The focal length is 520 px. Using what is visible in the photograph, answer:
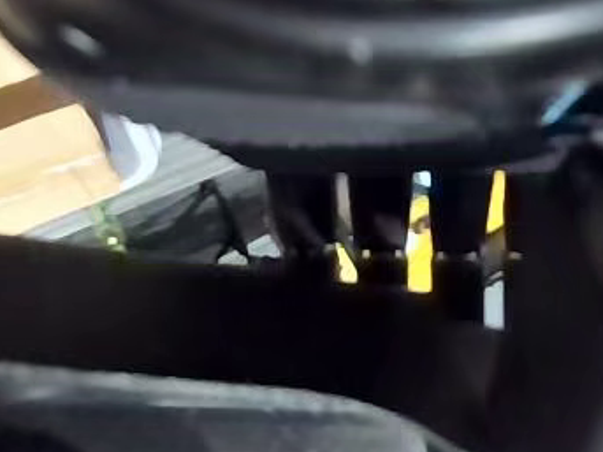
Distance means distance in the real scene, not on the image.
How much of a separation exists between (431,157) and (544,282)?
21 mm

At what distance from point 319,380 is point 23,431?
0.272ft

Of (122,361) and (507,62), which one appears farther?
(122,361)

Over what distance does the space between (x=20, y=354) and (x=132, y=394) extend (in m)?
0.037

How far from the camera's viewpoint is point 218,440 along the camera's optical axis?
0.117m

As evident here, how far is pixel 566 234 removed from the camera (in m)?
0.053

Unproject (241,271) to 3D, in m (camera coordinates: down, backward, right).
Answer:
(0.009, -0.096, -0.010)

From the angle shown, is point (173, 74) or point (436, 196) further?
point (436, 196)

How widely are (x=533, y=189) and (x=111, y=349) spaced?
6.4 centimetres

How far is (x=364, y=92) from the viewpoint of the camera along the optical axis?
50mm

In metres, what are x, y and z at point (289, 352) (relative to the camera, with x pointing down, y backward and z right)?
(0.020, -0.081, -0.002)

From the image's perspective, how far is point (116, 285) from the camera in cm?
9.1

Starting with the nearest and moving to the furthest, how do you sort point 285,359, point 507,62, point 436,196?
1. point 507,62
2. point 285,359
3. point 436,196

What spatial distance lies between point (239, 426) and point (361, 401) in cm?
4.8

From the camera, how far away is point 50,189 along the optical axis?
542 mm

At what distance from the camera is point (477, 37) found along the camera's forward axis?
0.046m

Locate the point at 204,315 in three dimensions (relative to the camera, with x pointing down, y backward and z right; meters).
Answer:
(0.015, -0.086, -0.015)

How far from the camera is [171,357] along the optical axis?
0.081m

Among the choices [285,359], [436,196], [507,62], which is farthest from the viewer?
[436,196]

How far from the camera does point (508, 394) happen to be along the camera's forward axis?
68 millimetres

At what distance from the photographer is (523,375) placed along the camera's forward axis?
6.5 cm

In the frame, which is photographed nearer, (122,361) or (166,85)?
(166,85)
